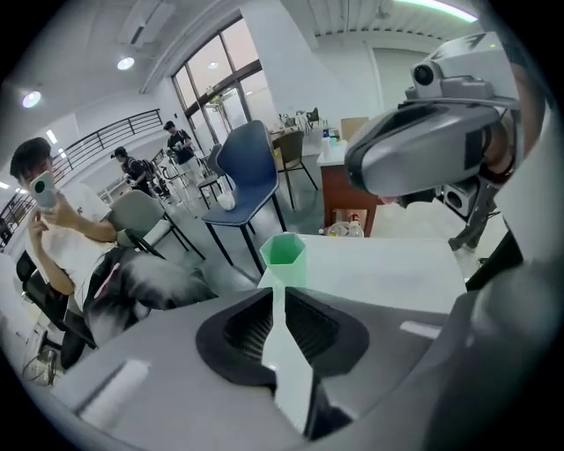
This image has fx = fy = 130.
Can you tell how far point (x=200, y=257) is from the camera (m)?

Depth: 1.124 m.

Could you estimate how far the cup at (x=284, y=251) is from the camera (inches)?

Somewhere near 9.3 in.

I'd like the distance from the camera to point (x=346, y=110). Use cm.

That's 215.5 cm.

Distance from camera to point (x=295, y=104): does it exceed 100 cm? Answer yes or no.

yes

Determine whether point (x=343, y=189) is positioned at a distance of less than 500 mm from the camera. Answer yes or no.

no

